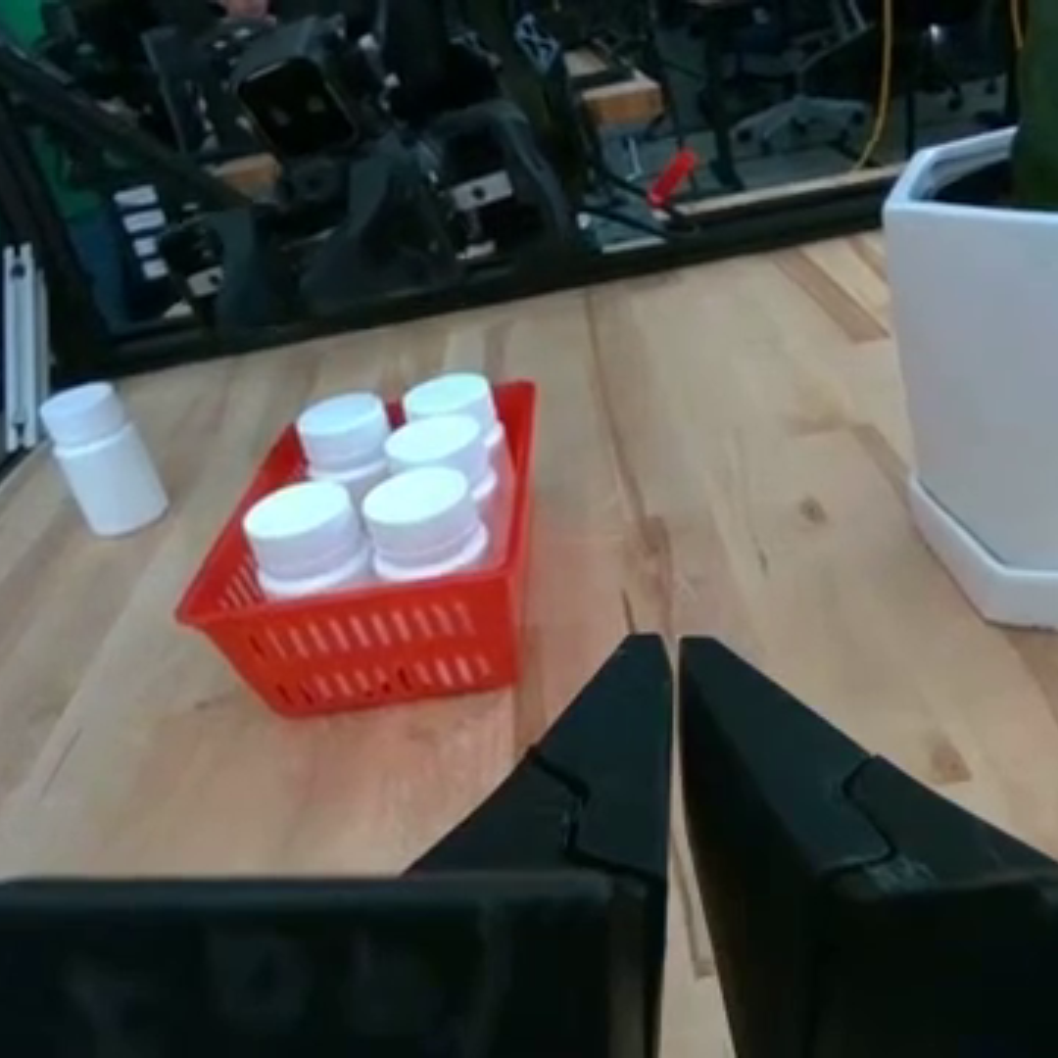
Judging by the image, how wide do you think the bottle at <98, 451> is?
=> 3.9 cm.
